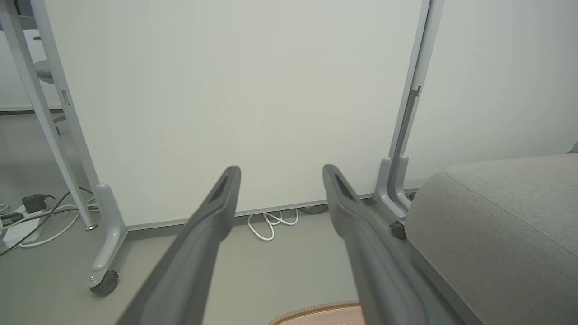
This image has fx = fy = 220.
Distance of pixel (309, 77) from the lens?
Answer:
About 25.4 inches
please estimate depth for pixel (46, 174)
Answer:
About 41.2 inches
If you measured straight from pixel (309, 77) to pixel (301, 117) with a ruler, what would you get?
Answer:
About 4.7 inches
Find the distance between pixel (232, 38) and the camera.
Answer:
About 21.9 inches
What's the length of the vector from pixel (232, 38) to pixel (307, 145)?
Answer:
About 15.0 inches
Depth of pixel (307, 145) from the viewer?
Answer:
About 29.0 inches
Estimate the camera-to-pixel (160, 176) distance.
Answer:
About 26.0 inches
